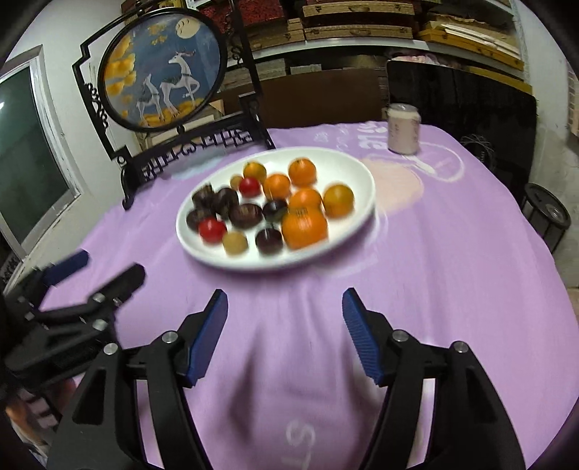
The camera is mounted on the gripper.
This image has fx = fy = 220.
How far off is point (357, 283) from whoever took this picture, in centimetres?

18.9

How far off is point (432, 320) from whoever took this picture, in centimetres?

14.0

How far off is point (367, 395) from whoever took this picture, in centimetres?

11.7

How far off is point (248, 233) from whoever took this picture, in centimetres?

26.0

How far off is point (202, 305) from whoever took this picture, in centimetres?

20.2

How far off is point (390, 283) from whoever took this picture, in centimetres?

17.9

